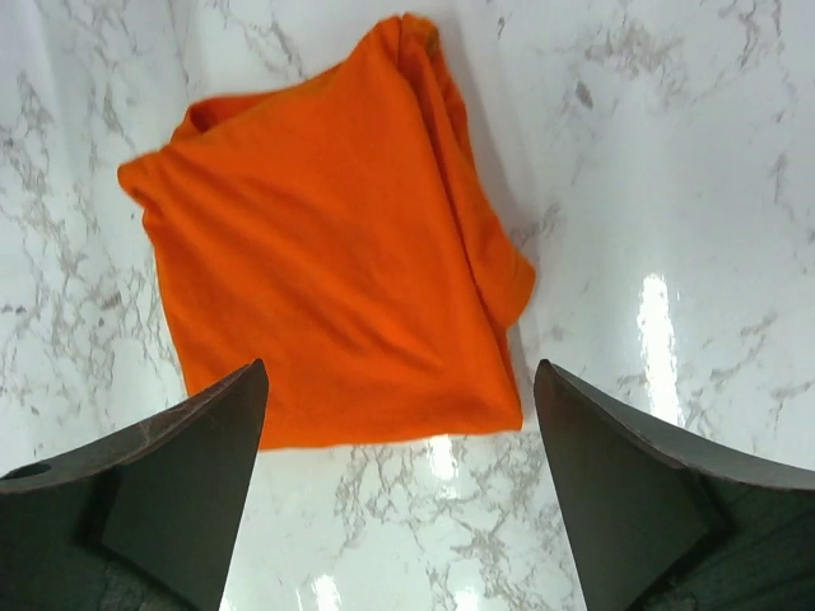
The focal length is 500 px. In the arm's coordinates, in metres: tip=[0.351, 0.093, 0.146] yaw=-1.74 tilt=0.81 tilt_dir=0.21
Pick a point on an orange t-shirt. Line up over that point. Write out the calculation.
Orange t-shirt: at (326, 234)
Going straight down, the gripper lands at: (480, 320)
Error right in the image: about -0.085 m
Error up in the image: about 0.044 m
Image right, in the arm's axes = (cos(yaw), sin(yaw)) = (cos(-1.74), sin(-1.74)) = (-0.168, -0.986)
Image up, in the arm's axes = (-sin(yaw), cos(yaw)) = (0.986, -0.168)
Move = error right * image right + error up * image up = -0.085 * (-0.168, -0.986) + 0.044 * (0.986, -0.168) = (0.058, 0.076) m
New position = tip + move = (0.351, 0.093) + (0.058, 0.076) = (0.409, 0.169) m
Length of the move = sqrt(0.058^2 + 0.076^2) = 0.096 m
Lined up before moving (within 0.02 m)? 0.096 >= 0.02, so no
